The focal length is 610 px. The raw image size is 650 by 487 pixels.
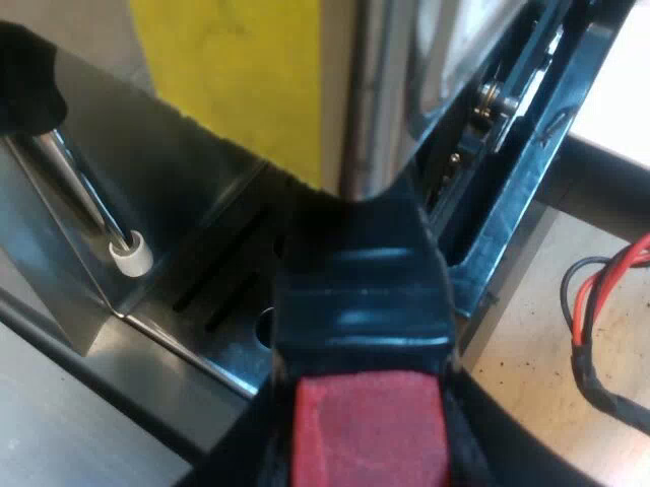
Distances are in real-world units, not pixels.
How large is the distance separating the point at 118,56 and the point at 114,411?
7.38 inches

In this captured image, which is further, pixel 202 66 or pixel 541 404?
pixel 541 404

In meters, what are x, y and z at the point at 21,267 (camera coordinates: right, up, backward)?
(-0.099, -0.003, -0.198)

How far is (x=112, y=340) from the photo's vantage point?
0.819 feet

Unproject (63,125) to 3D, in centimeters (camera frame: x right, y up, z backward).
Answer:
(-7.7, 3.8, -17.6)

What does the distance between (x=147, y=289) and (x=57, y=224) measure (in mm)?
65

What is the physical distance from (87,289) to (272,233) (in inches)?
3.22

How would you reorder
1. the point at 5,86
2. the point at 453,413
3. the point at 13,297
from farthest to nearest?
the point at 13,297, the point at 5,86, the point at 453,413

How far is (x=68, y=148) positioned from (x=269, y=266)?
106 millimetres

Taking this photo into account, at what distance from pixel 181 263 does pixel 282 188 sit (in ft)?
0.196

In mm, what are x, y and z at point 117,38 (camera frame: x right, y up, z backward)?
(-26, 27, -75)

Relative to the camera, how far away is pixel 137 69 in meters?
0.076

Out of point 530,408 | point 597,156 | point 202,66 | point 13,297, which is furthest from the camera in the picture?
point 597,156

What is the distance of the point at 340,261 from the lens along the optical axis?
0.292 ft

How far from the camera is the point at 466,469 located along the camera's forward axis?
0.079 metres

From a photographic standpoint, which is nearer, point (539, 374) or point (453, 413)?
point (453, 413)

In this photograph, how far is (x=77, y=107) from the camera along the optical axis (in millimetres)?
179

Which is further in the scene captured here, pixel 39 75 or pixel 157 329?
pixel 157 329

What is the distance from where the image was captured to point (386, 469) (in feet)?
0.260

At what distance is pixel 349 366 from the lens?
3.31 inches

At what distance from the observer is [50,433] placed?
9.05 inches

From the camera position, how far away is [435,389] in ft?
0.281

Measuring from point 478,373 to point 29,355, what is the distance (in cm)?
20.2
